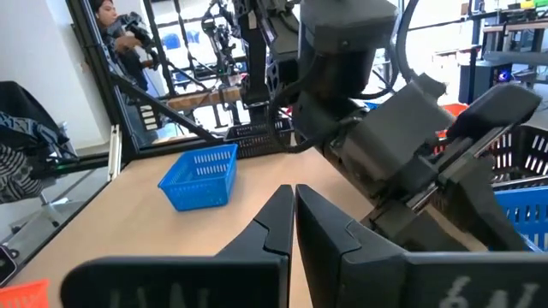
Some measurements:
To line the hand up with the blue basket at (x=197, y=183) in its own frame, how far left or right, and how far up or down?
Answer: Left by 0.133 m, down by 0.144 m.
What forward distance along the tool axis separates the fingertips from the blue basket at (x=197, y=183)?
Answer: About 0.304 m.
